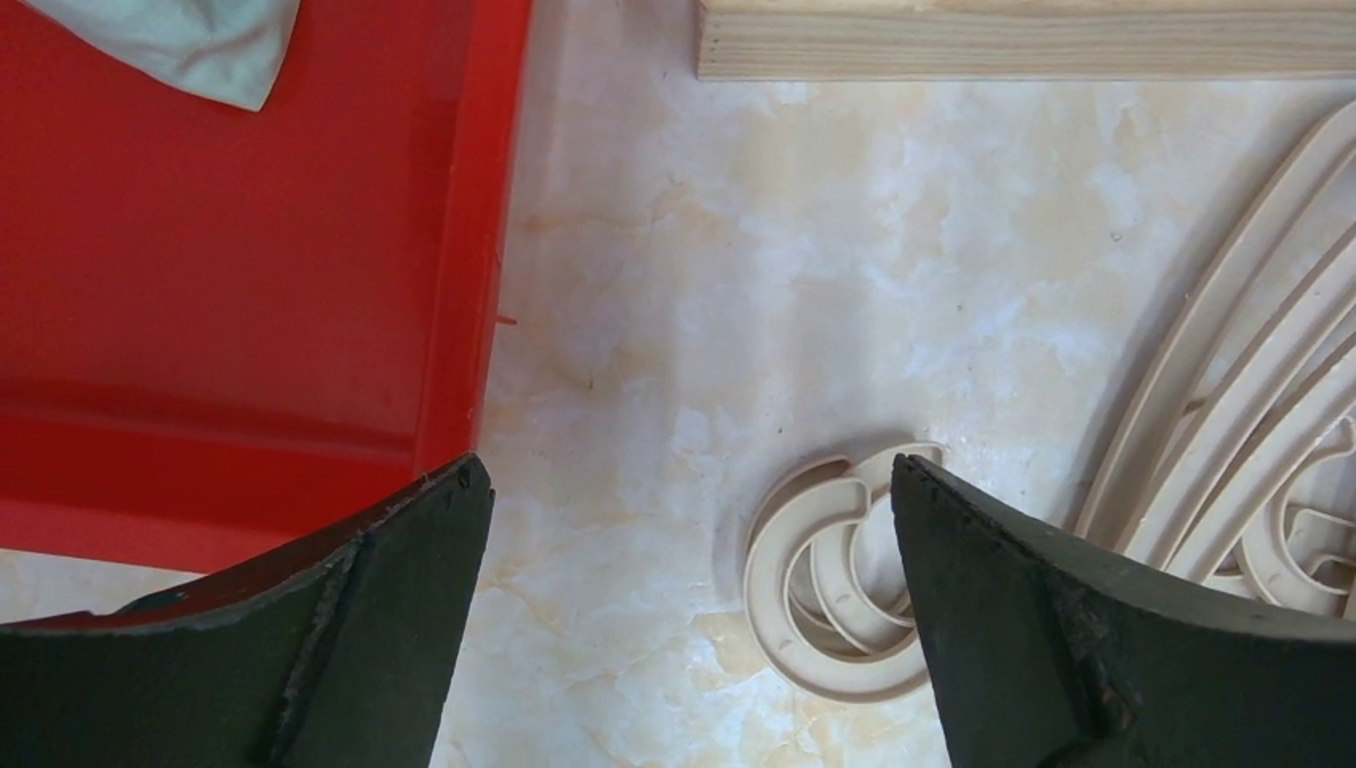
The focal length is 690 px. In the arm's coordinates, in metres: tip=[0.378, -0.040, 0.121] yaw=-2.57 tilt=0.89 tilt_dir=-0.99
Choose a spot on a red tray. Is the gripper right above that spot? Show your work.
Red tray: at (251, 255)
Where the gripper would land: (693, 442)
Offset right in the image ~ -0.158 m
Offset up in the image ~ 0.066 m
Image right, in the arm's axes = (cos(yaw), sin(yaw)) = (cos(-2.57), sin(-2.57)) = (-0.841, -0.541)
Image up, in the arm's axes = (-sin(yaw), cos(yaw)) = (0.541, -0.841)
Move = offset right * image right + offset up * image up = -0.158 * (-0.841, -0.541) + 0.066 * (0.541, -0.841) = (0.169, 0.030) m
New position = tip + move = (0.378, -0.040) + (0.169, 0.030) = (0.547, -0.010) m
Length of the move = sqrt(0.169**2 + 0.030**2) = 0.172 m
Lined up (within 0.02 m)? 0.172 >= 0.02, so no
